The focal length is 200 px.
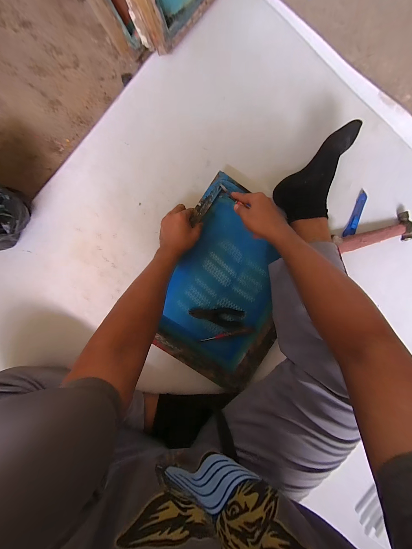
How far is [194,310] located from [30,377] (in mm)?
373

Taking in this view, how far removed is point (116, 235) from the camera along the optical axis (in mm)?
524

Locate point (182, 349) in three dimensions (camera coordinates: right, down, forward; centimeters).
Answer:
(-6.0, 19.3, 52.3)

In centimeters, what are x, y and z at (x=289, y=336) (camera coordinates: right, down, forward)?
(18.9, 14.1, 46.1)

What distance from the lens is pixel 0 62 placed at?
50.4 cm

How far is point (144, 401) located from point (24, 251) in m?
0.477

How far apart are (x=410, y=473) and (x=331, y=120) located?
698 mm

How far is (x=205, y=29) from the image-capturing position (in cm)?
51.6

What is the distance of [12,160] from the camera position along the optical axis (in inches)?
20.84

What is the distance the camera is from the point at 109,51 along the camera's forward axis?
1.738ft

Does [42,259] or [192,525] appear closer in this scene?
[192,525]

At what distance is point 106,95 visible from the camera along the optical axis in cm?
53.9

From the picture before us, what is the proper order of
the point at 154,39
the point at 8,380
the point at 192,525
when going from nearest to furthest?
the point at 192,525 → the point at 8,380 → the point at 154,39

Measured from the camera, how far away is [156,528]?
19.8 cm

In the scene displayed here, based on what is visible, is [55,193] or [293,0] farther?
[293,0]

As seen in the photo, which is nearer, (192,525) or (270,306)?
(192,525)

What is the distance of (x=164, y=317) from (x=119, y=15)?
0.698 m

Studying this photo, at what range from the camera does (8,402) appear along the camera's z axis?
0.385 m

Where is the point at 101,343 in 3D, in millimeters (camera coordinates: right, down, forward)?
(-150, 99, 291)

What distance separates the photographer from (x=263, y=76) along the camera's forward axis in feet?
1.755

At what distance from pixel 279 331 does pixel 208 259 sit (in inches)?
10.04

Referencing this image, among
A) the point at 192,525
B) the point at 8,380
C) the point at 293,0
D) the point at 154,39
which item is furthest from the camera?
the point at 293,0

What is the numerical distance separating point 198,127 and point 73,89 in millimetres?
341
